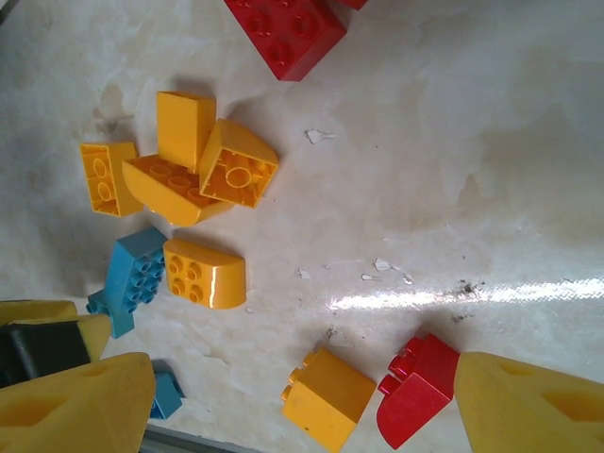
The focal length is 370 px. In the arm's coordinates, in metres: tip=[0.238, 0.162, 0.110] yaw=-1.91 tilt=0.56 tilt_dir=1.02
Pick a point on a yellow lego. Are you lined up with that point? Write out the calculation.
Yellow lego: pixel (329, 397)
Going straight down, the gripper lands at: (414, 243)
Offset right in the picture ≈ -0.029 m
Offset up in the picture ≈ -0.083 m
Picture right, in the arm's axes = (cos(yaw), sin(yaw)) = (cos(-1.91), sin(-1.91)) = (-0.333, -0.943)
Picture up, in the arm's axes = (-sin(yaw), cos(yaw)) = (0.943, -0.333)
Move = offset right × picture right + offset up × picture up = -0.029 × (-0.333, -0.943) + (-0.083) × (0.943, -0.333) = (-0.069, 0.055) m
Goal = tip + move = (0.238, 0.162) + (-0.069, 0.055) = (0.169, 0.217) m
Distance to move = √((-0.069)² + 0.055²) = 0.088 m
Lined up (within 0.02 m)? 0.088 ≥ 0.02, so no
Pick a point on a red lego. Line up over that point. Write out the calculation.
Red lego: pixel (415, 391)
Going straight down, the gripper lands at: (414, 243)
Offset right in the picture ≈ 0.014 m
Offset up in the picture ≈ -0.057 m
Picture right, in the arm's axes = (cos(yaw), sin(yaw)) = (cos(-1.91), sin(-1.91)) = (-0.333, -0.943)
Picture up, in the arm's axes = (-sin(yaw), cos(yaw)) = (0.943, -0.333)
Move = offset right × picture right + offset up × picture up = 0.014 × (-0.333, -0.943) + (-0.057) × (0.943, -0.333) = (-0.058, 0.006) m
Goal = tip + move = (0.238, 0.162) + (-0.058, 0.006) = (0.180, 0.168) m
Distance to move = √((-0.058)² + 0.006²) = 0.058 m
Lined up before the move (within 0.02 m)? 0.058 ≥ 0.02, so no
